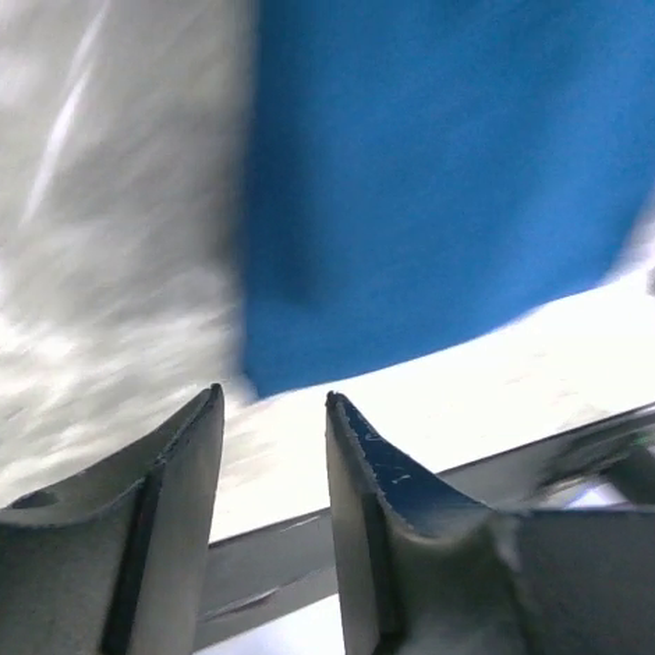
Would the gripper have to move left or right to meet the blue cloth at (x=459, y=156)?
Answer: right
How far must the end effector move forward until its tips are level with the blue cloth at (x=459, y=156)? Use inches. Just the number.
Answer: 3.1
